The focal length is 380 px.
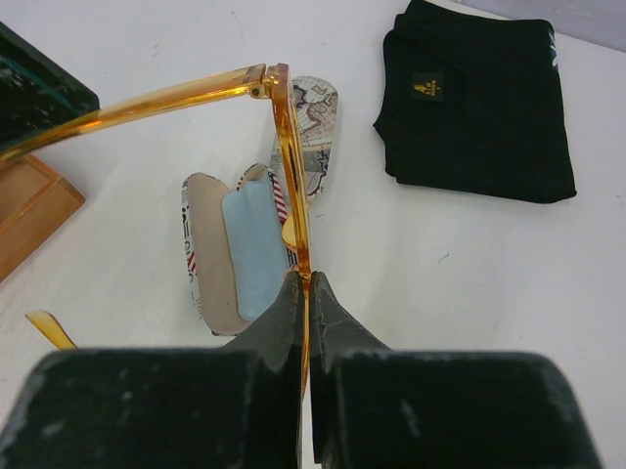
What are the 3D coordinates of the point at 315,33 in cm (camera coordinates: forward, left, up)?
(50.2, -0.3, 26.8)

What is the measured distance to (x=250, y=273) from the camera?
357mm

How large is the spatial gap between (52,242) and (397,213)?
352mm

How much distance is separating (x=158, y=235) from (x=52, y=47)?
296mm

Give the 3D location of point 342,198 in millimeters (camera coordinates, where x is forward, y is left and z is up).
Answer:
(413, -32, 40)

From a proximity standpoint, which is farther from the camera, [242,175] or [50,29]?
[50,29]

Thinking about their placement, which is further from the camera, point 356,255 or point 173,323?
point 356,255

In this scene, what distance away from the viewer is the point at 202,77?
461 mm

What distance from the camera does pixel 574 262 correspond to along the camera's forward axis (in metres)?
0.405

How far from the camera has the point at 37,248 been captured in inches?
14.58

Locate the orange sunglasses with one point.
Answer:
[290,167]

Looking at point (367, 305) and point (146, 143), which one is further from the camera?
point (146, 143)

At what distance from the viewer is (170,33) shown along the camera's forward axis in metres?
0.486

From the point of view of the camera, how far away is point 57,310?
350 mm

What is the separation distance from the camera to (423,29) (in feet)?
1.608

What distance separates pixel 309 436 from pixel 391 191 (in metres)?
0.364

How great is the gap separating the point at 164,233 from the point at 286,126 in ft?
1.022

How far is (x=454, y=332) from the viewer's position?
0.368 metres
